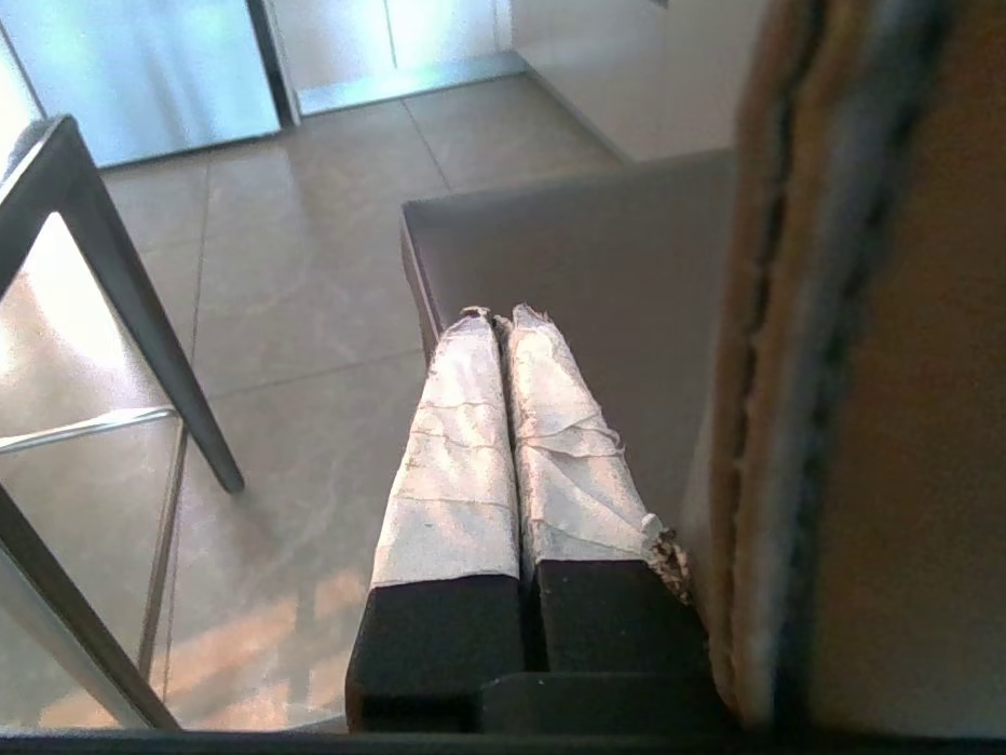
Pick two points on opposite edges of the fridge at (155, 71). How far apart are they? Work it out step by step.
Physical size ~ 64.6 cm
Endpoints: (23, 71), (273, 71)
Apparent size = 273 - 23 = 250 px
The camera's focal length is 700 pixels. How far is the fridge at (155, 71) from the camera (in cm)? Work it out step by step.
Depth = focal length * physical size / apparent size = 700 * 64.6 / 250 = 180.9 cm
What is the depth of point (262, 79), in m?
1.95
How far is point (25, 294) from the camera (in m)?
1.57
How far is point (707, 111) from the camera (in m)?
1.16
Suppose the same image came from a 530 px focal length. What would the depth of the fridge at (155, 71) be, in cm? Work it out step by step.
Depth = focal length * physical size / apparent size = 530 * 64.6 / 250 = 137.0 cm
